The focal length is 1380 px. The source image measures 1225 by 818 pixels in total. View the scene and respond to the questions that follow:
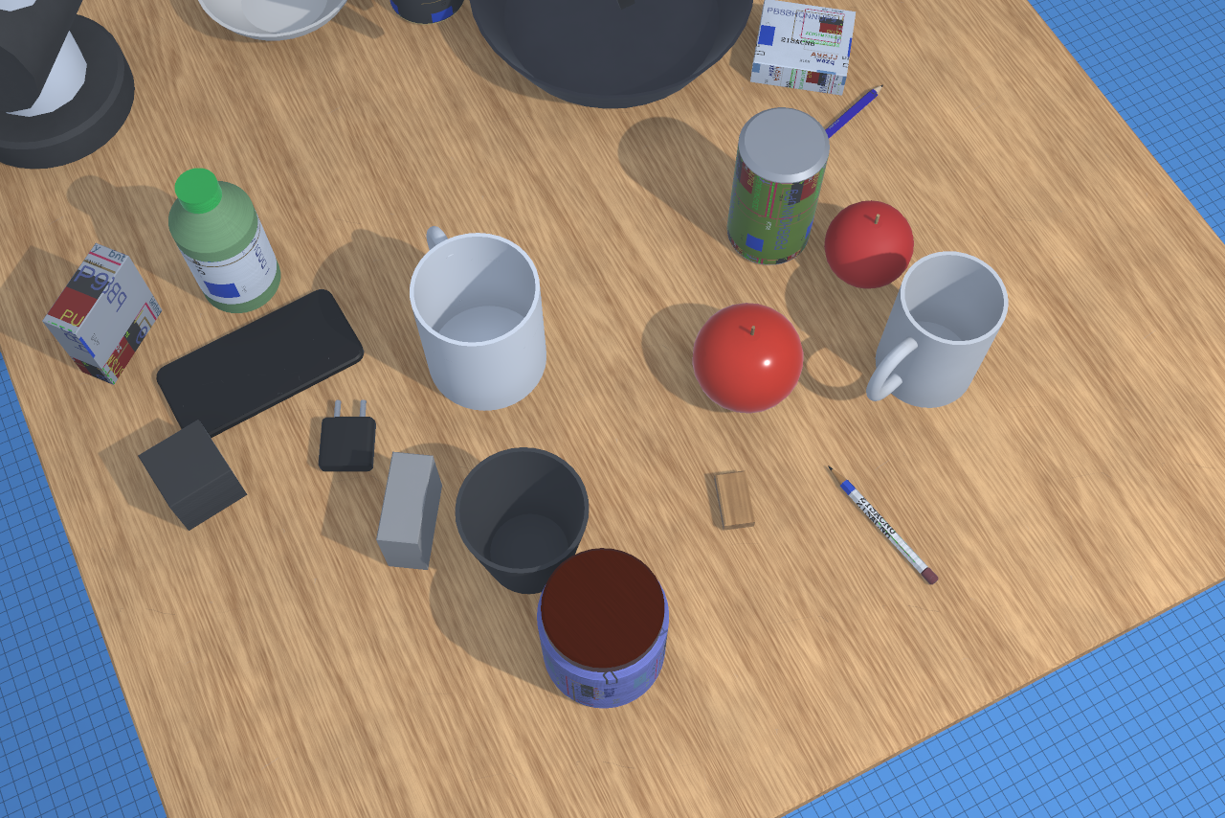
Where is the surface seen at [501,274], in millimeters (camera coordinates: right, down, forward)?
(-82, -100, 1024)

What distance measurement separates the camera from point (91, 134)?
1.118m

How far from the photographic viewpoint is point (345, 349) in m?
1.051

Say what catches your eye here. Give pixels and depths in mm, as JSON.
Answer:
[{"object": "cup", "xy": [522, 515], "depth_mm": 999}, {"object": "box", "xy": [410, 511], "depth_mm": 943}]

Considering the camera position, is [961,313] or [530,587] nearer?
[530,587]

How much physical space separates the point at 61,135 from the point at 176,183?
0.650 ft

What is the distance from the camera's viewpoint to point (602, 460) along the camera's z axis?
3.351 ft

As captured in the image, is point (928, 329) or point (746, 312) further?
point (928, 329)

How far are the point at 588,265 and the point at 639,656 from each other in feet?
1.173

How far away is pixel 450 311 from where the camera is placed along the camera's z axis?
3.470ft

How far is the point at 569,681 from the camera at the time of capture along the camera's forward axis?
894 millimetres

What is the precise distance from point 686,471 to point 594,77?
1.197ft

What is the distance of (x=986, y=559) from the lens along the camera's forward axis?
98.8cm

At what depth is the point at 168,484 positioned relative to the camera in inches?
37.88

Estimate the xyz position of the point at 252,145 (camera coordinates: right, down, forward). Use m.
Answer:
(-0.298, -0.218, 1.141)

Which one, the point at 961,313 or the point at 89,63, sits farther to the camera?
the point at 89,63

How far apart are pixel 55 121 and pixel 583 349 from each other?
46.6cm

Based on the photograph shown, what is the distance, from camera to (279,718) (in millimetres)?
941
